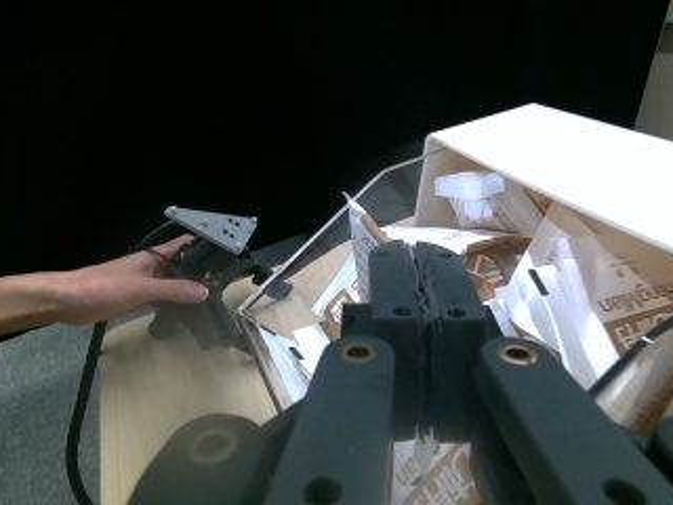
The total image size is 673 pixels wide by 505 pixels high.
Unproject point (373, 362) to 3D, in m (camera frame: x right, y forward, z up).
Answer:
(0.006, 0.068, -0.016)

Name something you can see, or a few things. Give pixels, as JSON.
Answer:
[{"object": "packet", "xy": [358, 238]}]

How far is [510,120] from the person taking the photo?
20.5 cm

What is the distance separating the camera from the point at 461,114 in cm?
90.4

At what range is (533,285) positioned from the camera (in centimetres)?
14.9

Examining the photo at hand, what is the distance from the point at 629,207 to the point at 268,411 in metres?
0.348

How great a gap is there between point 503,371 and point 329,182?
782mm

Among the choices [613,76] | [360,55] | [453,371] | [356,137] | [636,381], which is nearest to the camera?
[453,371]

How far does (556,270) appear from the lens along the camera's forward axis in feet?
0.484

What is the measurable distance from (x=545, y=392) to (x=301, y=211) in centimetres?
79.0

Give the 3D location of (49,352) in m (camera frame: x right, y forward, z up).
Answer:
(-0.971, 1.618, -0.340)

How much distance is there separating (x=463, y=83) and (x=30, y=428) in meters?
1.468

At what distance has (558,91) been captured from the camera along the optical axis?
100.6 centimetres

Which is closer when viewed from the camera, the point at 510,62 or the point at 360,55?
the point at 360,55

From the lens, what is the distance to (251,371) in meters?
0.450

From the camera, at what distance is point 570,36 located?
0.936m

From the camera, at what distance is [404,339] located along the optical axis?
0.262ft

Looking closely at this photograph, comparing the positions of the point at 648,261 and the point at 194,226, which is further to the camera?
the point at 194,226
